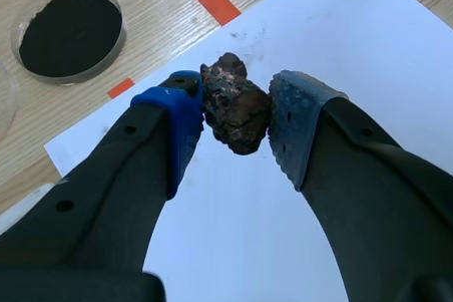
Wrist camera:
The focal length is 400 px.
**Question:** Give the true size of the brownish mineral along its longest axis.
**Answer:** roughly 0.030 m

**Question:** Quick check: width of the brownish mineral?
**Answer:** roughly 0.019 m

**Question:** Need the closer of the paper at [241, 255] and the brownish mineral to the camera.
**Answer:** the brownish mineral

